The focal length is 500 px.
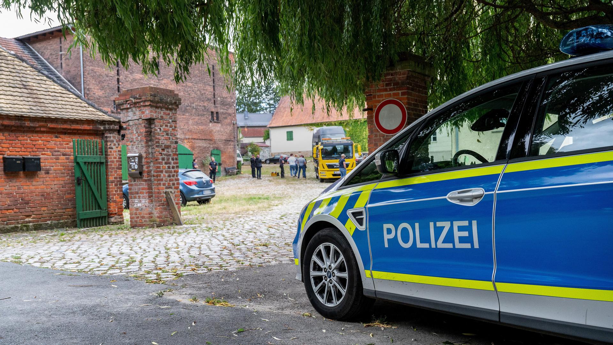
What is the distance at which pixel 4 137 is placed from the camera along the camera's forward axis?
1114cm

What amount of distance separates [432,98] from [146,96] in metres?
6.32

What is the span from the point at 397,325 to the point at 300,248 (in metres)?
1.08

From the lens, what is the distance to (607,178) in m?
2.38

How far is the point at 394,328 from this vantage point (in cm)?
381

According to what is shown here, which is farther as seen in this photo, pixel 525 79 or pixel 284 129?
pixel 284 129

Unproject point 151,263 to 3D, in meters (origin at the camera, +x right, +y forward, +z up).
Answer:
(-2.15, 6.91, -1.26)

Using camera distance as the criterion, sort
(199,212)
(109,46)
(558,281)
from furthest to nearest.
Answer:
(199,212) → (109,46) → (558,281)

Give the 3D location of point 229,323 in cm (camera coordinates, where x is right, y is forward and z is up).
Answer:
(-63, 403, -122)

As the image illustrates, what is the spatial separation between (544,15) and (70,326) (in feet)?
22.0

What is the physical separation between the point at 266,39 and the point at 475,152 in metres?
3.69

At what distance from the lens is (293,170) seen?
34969 mm

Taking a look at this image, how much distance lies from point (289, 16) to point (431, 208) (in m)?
3.72

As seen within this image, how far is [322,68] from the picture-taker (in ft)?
20.6

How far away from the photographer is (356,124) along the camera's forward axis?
44.8 metres

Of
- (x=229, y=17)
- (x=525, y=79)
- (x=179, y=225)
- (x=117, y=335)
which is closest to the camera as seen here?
(x=525, y=79)

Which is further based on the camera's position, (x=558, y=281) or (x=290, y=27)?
(x=290, y=27)

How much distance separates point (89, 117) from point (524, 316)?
12.0 meters

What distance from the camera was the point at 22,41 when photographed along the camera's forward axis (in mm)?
30469

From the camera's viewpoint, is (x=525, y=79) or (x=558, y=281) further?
(x=525, y=79)

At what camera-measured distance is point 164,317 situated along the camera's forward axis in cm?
421

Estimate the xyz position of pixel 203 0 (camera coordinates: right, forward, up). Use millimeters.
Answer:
(-1175, 5664, 1957)

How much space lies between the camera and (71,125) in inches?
482
